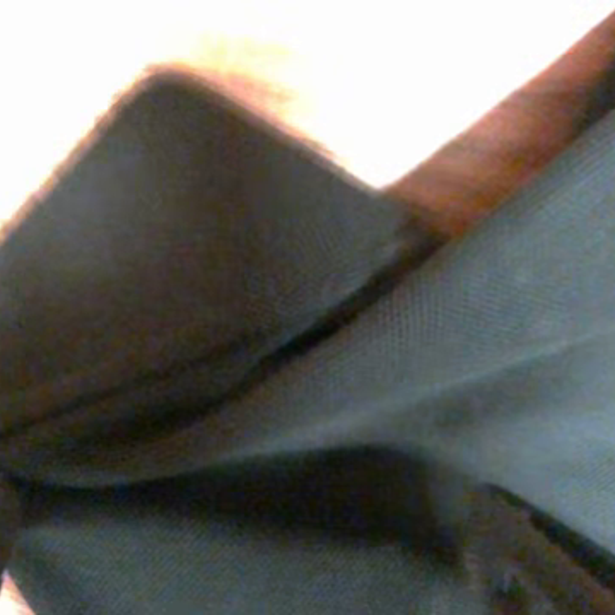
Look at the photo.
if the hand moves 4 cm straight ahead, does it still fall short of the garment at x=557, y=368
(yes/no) No.
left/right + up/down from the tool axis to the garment Right 6 cm; up 1 cm.
